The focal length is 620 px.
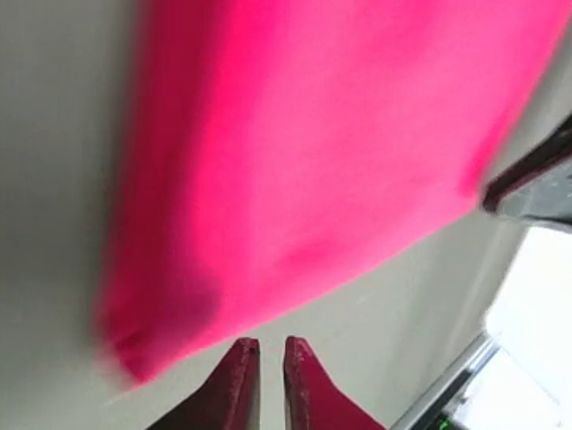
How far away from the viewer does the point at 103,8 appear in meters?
0.11

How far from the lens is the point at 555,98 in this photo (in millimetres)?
422

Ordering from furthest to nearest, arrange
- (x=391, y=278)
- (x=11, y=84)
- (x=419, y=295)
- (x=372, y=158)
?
(x=419, y=295) > (x=391, y=278) > (x=372, y=158) > (x=11, y=84)

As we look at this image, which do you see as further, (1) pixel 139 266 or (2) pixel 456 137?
(2) pixel 456 137

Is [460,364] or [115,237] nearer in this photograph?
[115,237]

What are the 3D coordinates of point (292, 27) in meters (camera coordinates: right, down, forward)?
(0.001, -0.040, 0.137)

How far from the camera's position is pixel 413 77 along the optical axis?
0.19 metres

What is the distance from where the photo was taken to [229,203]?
0.477 ft

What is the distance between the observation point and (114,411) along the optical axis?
165 mm

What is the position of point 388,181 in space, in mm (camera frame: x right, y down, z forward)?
(35, -11, 216)

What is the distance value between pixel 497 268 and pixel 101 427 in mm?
448

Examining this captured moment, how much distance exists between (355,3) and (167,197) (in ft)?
0.22

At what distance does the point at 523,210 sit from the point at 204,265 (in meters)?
0.18

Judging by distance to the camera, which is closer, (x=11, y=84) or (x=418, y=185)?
(x=11, y=84)

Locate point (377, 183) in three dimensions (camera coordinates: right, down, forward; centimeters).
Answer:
(3.0, -1.0, 20.8)

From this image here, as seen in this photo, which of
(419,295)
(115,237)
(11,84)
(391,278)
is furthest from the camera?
(419,295)

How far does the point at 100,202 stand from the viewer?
0.13m

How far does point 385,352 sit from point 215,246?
24.4 centimetres

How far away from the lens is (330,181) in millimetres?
180

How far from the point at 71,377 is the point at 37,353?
1.6cm

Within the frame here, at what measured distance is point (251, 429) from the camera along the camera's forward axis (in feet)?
0.37

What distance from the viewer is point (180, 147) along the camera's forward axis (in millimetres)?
129

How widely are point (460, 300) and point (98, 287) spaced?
38.9cm
